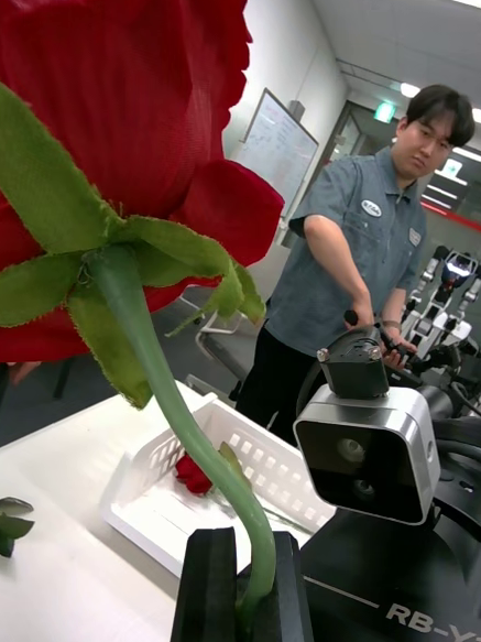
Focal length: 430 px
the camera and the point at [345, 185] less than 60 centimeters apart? no
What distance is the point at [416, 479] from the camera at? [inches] approx. 5.4 inches
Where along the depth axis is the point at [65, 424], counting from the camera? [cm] approx. 73.5 centimeters
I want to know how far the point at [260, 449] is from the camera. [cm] approx. 75.3 centimeters
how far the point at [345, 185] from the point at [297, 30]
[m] approx. 3.524 meters
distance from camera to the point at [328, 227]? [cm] approx. 106.1 centimeters
